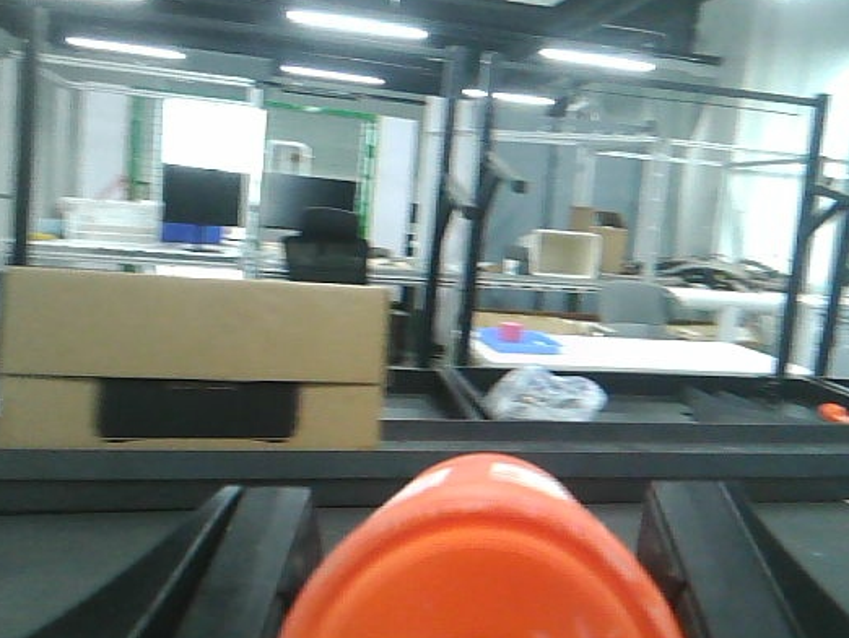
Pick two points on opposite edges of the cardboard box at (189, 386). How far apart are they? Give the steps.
True span: about 20.4 cm
Endpoints: (186, 448), (195, 279)
Apparent span = sqrt((195 - 186)^2 + (448 - 279)^2) = 169 px
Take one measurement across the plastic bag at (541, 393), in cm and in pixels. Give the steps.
True span: about 26.6 cm
Endpoints: (488, 393), (604, 393)
Apparent span = 604 - 488 = 116 px
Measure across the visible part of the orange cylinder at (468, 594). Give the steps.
True span: about 3.9 cm
Endpoints: (300, 594), (661, 594)
Apparent span = 661 - 300 = 361 px
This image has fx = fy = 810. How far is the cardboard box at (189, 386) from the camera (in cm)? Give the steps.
Depth = focal length * true span / apparent span = 810 * 20.4 / 169 = 97.8 cm
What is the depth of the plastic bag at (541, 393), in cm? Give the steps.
Depth = focal length * true span / apparent span = 810 * 26.6 / 116 = 185.7 cm
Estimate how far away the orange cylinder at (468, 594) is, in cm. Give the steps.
Depth = focal length * true span / apparent span = 810 * 3.9 / 361 = 8.8 cm
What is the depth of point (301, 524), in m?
0.106
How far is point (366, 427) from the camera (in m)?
1.033
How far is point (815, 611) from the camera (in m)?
0.086
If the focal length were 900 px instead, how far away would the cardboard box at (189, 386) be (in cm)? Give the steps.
Depth = focal length * true span / apparent span = 900 * 20.4 / 169 = 108.6 cm
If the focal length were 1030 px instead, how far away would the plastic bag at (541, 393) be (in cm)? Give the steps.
Depth = focal length * true span / apparent span = 1030 * 26.6 / 116 = 236.2 cm
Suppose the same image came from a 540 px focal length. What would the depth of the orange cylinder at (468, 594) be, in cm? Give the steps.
Depth = focal length * true span / apparent span = 540 * 3.9 / 361 = 5.8 cm
